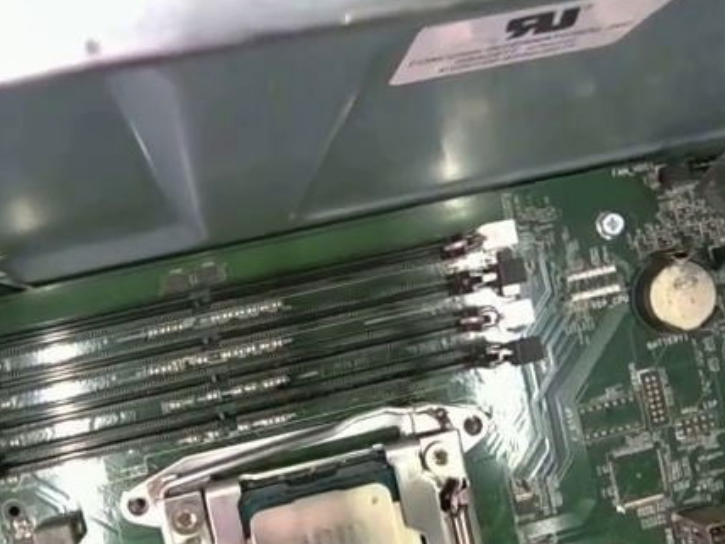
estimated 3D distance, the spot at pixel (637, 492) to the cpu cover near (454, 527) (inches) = 2.3
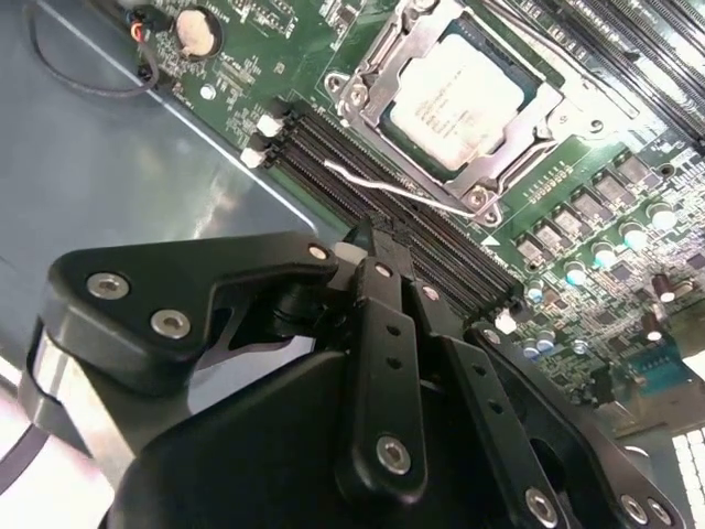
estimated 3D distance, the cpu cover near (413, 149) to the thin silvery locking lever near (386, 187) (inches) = 1.0
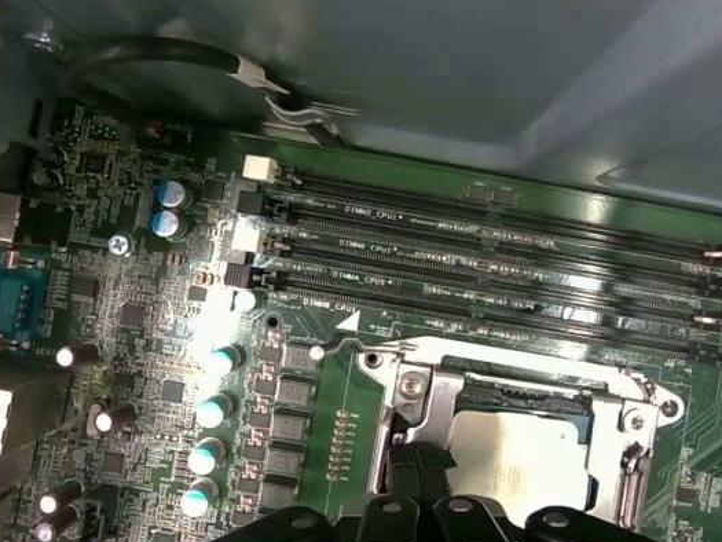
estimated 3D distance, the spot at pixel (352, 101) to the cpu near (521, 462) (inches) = 4.6
